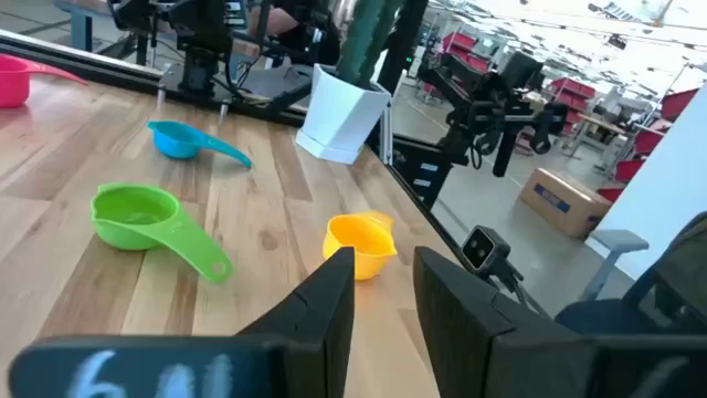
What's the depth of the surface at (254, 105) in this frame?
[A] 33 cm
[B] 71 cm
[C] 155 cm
B
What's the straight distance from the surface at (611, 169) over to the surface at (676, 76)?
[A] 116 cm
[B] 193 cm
A
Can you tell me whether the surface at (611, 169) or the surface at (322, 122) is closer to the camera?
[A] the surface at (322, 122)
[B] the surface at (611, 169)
A
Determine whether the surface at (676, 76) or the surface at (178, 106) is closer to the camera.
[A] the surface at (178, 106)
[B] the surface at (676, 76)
A
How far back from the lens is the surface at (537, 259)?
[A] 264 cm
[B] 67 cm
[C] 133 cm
A
